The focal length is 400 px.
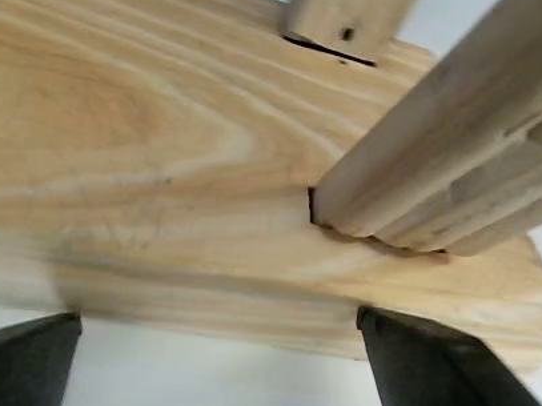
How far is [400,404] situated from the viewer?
0.08 meters

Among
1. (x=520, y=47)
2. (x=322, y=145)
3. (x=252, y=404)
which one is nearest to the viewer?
(x=520, y=47)

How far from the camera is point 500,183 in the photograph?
82 millimetres

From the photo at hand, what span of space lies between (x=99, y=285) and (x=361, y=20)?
0.498 ft

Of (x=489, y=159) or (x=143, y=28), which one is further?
(x=143, y=28)

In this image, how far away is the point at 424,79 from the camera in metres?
0.08

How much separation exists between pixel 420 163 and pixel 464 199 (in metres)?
0.01

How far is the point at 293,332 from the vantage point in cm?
10.4

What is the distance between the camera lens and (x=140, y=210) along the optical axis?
91 millimetres

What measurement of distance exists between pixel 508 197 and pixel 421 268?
0.03 meters

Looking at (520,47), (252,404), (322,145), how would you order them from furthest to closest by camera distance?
(322,145), (252,404), (520,47)

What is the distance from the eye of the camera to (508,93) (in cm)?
7.0

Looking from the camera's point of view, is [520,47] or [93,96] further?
[93,96]

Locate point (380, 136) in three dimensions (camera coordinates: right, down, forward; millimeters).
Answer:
(23, -13, 91)

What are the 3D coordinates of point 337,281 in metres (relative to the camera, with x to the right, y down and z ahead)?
(0.016, 0.019, 0.096)

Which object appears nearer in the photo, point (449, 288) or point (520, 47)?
point (520, 47)

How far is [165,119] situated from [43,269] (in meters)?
0.05

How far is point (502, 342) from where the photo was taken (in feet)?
0.37

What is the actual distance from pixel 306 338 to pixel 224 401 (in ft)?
0.09

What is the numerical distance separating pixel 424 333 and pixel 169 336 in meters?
0.06

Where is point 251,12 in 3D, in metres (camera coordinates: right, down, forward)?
(-0.010, -0.081, 0.192)

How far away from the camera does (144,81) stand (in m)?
0.12

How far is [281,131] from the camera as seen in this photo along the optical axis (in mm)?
130
